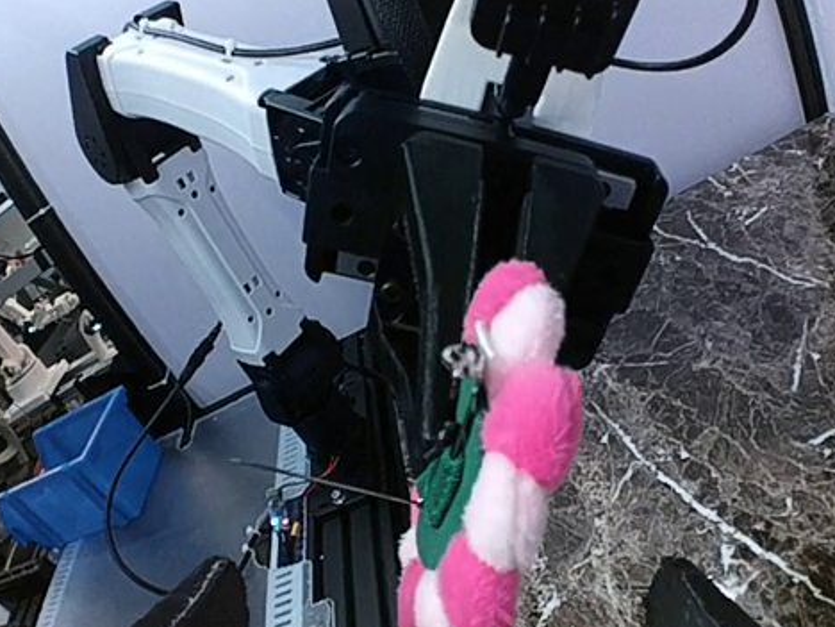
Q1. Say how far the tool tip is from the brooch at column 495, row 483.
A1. The gap is 1.1 in.

